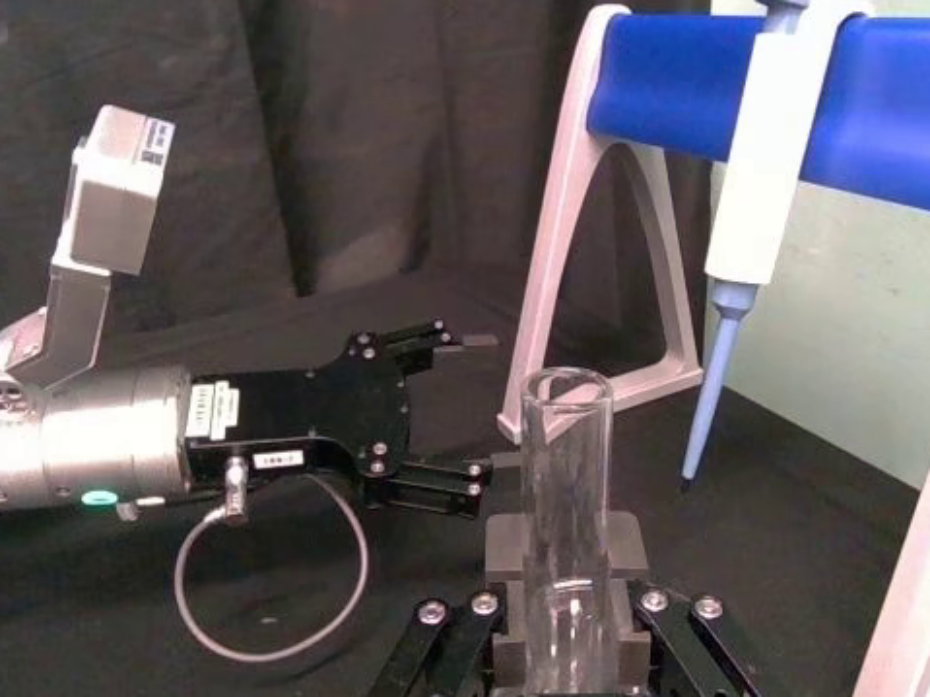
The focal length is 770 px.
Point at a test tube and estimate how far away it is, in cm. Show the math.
Location: (571, 542)
Endpoints: (529, 530), (607, 529)
Apparent size = √((607 − 529)² + (530 − 529)²) = 78 px
Actual size ≈ 1.5 cm
Distance = focal length × actual size ÷ apparent size = 770 × 1.5 ÷ 78 = 14.8 cm
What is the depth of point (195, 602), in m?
0.39
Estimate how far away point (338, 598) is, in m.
0.39
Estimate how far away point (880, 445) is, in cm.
83.7
